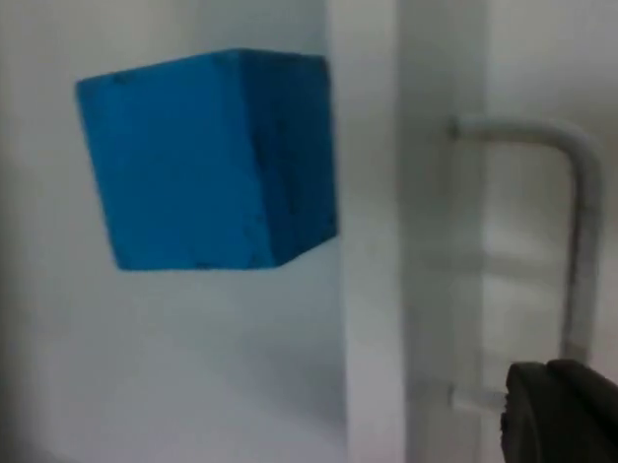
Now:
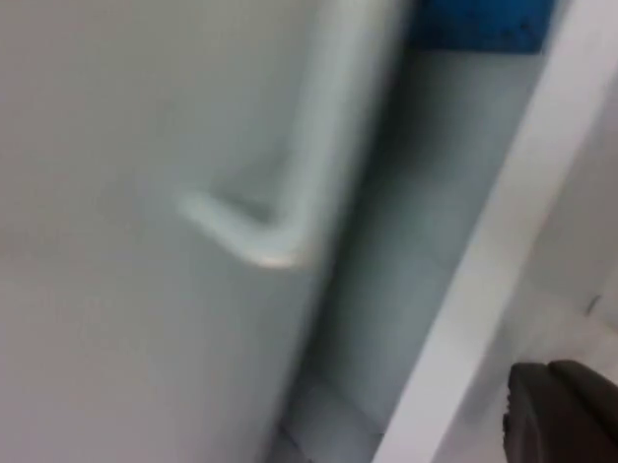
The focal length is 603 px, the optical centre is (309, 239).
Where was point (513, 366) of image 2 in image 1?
on the gripper
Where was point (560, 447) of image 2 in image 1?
on the gripper
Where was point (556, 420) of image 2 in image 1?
on the gripper
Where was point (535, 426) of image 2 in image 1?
on the gripper
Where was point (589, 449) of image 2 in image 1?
on the gripper
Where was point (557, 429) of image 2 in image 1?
on the gripper
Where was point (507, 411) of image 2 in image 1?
on the gripper
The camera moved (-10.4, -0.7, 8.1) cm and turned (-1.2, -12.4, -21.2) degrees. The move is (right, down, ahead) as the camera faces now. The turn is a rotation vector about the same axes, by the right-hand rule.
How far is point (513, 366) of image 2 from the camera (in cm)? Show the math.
In image 1: it moves with the camera, so can't triangulate
Depth by eye ≈ 11.7 cm
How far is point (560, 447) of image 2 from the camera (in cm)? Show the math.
In image 1: it moves with the camera, so can't triangulate
Depth by eye ≈ 8.6 cm
